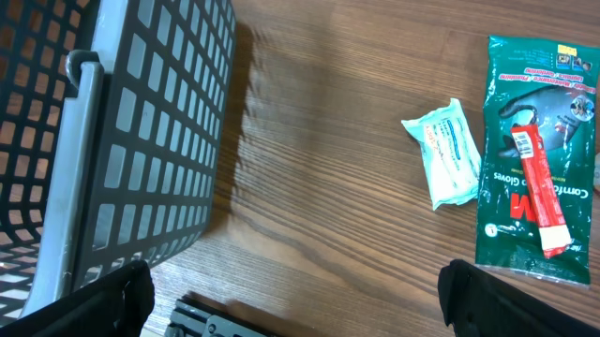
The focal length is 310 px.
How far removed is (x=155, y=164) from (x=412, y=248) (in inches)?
12.23

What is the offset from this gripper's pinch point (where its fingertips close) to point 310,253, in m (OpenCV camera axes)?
(0.014, 0.076, 0.301)

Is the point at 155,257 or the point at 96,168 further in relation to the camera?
the point at 155,257

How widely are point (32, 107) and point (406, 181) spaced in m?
0.515

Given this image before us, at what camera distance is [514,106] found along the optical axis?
36.8 centimetres

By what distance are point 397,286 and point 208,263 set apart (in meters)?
0.249

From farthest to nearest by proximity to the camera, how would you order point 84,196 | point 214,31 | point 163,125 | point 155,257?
1. point 214,31
2. point 155,257
3. point 163,125
4. point 84,196

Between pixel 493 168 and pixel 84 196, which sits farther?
pixel 493 168

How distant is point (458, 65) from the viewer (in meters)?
0.409

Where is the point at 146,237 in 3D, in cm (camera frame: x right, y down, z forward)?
(-12.1, 5.4, 23.7)

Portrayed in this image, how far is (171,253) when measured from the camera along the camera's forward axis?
0.305 meters

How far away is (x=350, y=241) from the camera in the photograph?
39.3 cm

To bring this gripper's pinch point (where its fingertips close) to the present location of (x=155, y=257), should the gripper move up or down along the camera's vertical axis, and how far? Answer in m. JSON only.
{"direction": "down", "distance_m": 0.044}

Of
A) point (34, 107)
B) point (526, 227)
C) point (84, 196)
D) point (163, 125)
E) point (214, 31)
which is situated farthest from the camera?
point (34, 107)

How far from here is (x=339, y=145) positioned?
41.2 centimetres

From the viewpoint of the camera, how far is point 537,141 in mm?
360

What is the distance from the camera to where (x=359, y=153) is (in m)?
0.407

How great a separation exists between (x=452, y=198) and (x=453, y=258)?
79 mm

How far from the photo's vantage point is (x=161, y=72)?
0.223 m

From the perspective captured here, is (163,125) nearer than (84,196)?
No

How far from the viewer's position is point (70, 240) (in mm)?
144

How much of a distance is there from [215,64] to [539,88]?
0.387 metres

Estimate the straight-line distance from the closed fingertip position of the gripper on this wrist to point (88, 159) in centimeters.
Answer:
12.1

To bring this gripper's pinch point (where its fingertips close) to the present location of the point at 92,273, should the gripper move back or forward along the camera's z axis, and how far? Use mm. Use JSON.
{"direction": "forward", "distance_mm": 79}

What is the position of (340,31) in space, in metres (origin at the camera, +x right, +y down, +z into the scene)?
(0.058, -0.199, 0.437)

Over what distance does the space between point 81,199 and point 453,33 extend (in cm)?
46.4

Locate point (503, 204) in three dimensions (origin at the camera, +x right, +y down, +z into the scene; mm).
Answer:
(239, 42, 355)
